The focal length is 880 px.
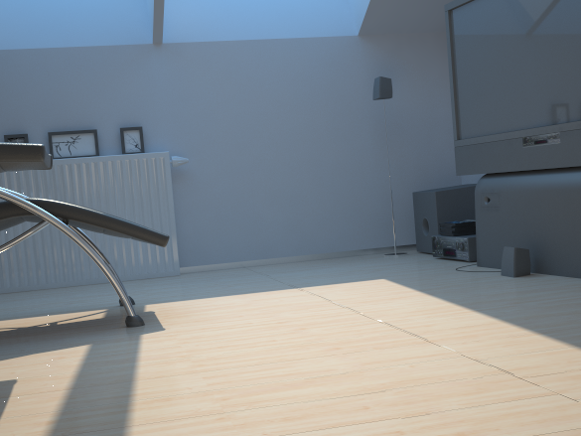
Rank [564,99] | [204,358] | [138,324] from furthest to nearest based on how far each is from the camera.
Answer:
[564,99] → [138,324] → [204,358]

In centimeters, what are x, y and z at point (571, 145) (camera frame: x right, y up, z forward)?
(125, 32, 392)

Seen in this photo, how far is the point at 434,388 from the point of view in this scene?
2.07 metres

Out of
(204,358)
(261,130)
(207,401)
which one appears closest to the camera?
(207,401)

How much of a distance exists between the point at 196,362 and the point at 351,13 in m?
4.00

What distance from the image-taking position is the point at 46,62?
559 centimetres

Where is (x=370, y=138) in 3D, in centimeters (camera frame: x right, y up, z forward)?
(55, 55, 608)

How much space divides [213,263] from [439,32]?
7.40 ft

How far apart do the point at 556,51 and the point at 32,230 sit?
95.2 inches

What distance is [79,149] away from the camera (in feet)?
18.4

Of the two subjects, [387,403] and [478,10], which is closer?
[387,403]

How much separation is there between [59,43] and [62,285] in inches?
60.2

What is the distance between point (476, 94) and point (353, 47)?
154cm

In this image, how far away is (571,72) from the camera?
153 inches

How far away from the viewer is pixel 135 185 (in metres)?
5.60

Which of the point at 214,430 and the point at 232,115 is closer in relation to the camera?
the point at 214,430

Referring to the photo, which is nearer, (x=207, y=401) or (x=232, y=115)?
(x=207, y=401)

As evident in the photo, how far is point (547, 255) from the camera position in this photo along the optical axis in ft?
13.4

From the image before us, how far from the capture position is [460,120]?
4.88 meters

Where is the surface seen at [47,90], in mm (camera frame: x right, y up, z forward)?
(-1531, 799, 5599)

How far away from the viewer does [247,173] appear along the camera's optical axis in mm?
5888

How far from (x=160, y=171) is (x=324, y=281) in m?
1.57

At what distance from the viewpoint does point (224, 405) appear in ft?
6.82
